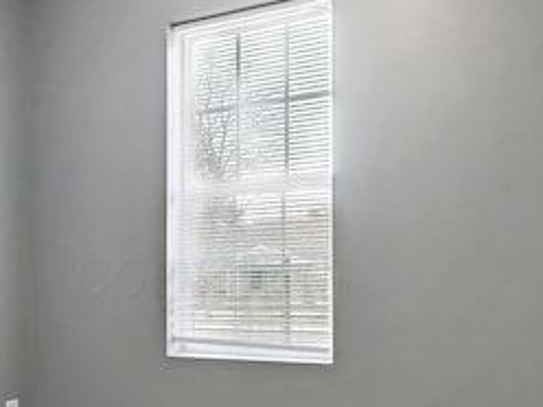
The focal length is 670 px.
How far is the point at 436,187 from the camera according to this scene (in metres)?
2.63

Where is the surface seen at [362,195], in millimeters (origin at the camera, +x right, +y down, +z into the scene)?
(358, -20, 2747)

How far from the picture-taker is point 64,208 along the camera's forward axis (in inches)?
132

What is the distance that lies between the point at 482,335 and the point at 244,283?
1.04m

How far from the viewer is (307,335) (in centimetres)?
283

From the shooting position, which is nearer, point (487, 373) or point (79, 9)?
point (487, 373)

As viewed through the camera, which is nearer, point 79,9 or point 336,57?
point 336,57

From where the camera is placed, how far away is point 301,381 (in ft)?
9.05

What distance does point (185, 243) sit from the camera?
3146 mm

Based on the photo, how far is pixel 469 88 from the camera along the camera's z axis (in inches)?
103

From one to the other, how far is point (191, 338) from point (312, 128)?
1104 millimetres

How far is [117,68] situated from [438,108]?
1.58m

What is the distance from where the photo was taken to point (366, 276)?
8.86 ft

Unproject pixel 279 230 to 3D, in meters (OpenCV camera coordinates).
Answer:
(0.03, 0.13, 2.94)

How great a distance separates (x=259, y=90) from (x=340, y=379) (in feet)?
4.32

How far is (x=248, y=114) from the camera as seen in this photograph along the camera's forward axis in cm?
307

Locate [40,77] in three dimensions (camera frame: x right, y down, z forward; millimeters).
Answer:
(-1226, -655, 3509)

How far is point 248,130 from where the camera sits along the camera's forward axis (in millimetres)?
3062

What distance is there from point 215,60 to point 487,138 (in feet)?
4.23

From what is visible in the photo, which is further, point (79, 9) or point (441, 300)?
point (79, 9)

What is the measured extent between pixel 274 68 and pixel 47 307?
1.66 m
